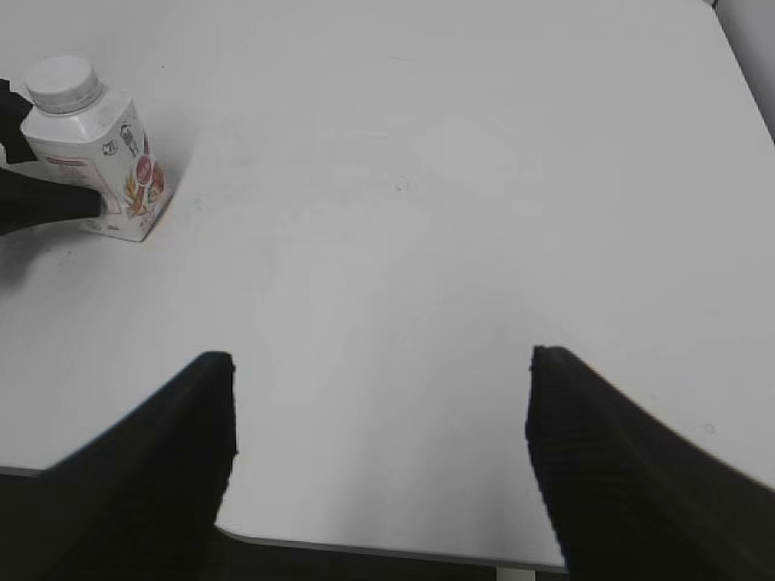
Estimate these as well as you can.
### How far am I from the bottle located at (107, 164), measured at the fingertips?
Around 33.8 centimetres

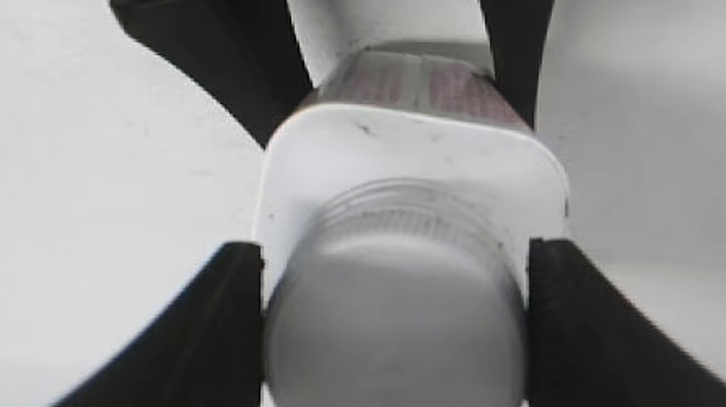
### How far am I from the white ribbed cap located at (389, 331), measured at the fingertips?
Around 0.9 centimetres

